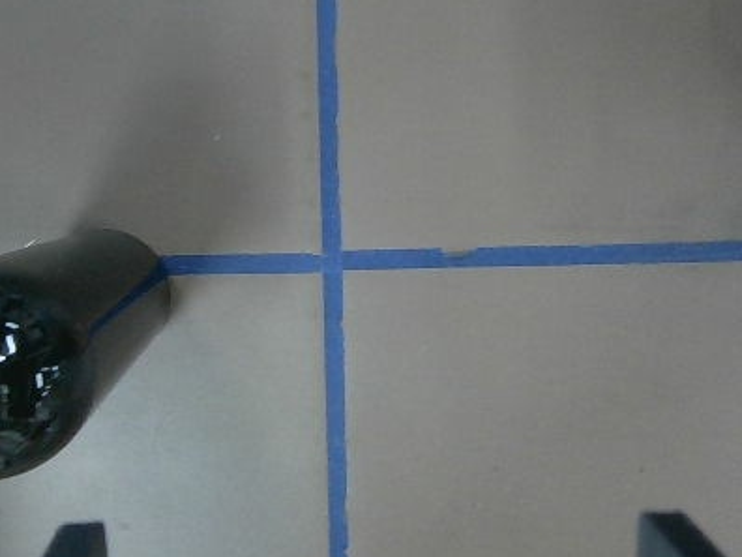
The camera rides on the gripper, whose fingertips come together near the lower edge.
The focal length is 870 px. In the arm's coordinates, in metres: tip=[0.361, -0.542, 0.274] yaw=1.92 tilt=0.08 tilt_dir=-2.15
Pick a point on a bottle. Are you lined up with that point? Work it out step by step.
Bottle: at (4, 349)
Going straight down, the gripper lands at: (356, 319)
Offset right in the picture: about -0.109 m
Offset up in the picture: about 0.017 m (as if seen from straight overhead; perspective puts the point's pixel below the landing spot)
Picture right, in the arm's axes = (cos(yaw), sin(yaw)) = (cos(1.92), sin(1.92)) = (-0.342, 0.940)
Picture up, in the arm's axes = (-sin(yaw), cos(yaw)) = (-0.940, -0.342)
Move = offset right * picture right + offset up * picture up = -0.109 * (-0.342, 0.940) + 0.017 * (-0.940, -0.342) = (0.021, -0.108) m
Target = tip + move = (0.361, -0.542) + (0.021, -0.108) = (0.382, -0.650) m
Distance to move = sqrt(0.021^2 + (-0.108)^2) = 0.110 m
Lined up (within 0.02 m)? 0.110 >= 0.02, so no
